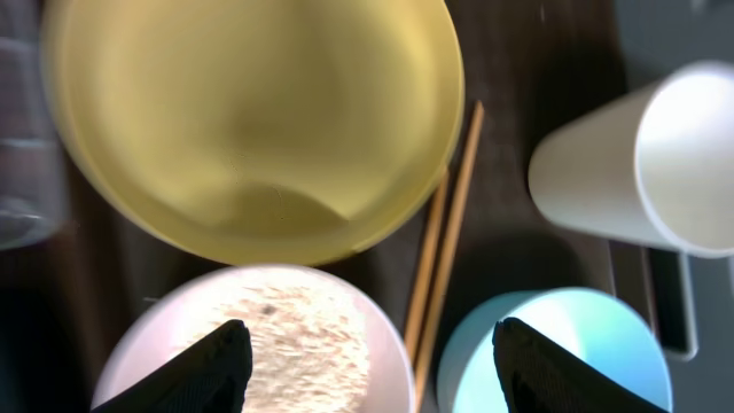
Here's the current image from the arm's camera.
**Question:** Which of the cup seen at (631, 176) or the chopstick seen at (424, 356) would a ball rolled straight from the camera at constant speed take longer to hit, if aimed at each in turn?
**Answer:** the chopstick

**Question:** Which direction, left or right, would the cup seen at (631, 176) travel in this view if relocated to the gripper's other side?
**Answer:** left

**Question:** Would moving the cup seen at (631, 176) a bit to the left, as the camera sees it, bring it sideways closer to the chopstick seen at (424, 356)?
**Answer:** yes

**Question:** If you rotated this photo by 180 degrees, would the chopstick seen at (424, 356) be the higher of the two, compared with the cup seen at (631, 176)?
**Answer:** yes

